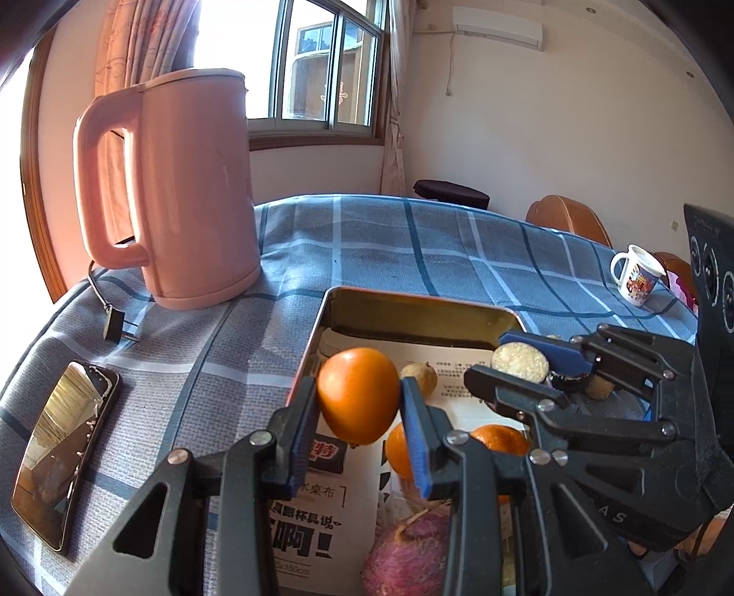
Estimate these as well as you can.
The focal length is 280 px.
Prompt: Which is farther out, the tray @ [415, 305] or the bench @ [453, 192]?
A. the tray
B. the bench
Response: B

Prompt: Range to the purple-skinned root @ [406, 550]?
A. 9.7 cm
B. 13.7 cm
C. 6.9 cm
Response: C

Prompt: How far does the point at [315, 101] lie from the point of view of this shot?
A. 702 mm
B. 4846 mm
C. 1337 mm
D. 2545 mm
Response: C

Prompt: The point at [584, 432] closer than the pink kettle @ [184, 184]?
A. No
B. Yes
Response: B

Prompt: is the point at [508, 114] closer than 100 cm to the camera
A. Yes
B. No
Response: B

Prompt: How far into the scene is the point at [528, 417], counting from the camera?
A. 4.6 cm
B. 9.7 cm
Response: B

